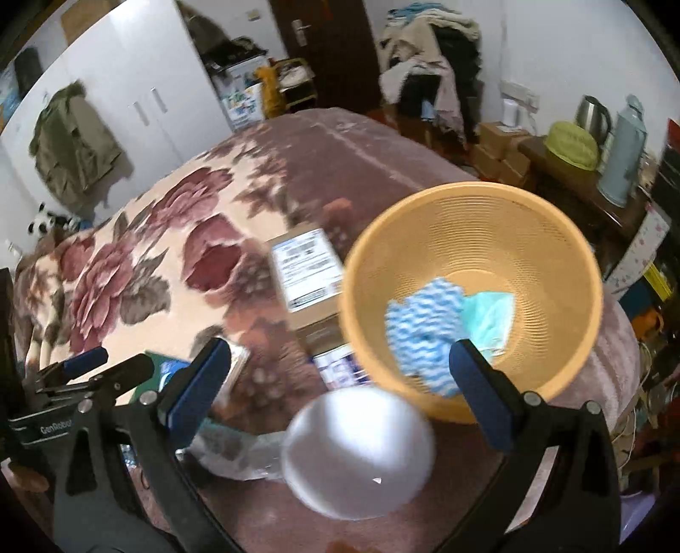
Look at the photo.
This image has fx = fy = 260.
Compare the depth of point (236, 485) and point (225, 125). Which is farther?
That would be point (225, 125).
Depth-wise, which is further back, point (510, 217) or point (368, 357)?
Point (510, 217) is further.
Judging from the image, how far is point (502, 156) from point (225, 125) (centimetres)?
Close to 166.3 cm.
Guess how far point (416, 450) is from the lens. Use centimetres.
The depth is 12.6 cm.
